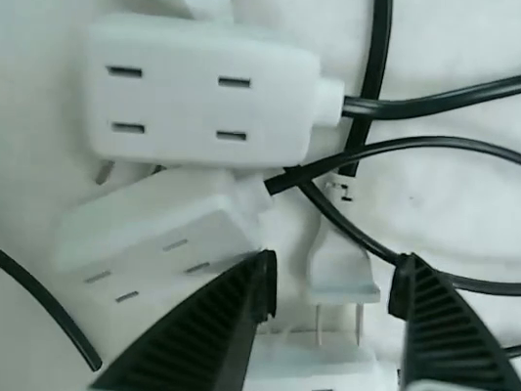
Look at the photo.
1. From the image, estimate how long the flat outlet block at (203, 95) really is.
approx. 5.6 centimetres
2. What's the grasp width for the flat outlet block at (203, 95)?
approx. 3.0 centimetres
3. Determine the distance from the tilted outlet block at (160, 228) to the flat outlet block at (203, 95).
approx. 3.4 centimetres
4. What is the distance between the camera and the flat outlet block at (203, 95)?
approx. 9.4 centimetres
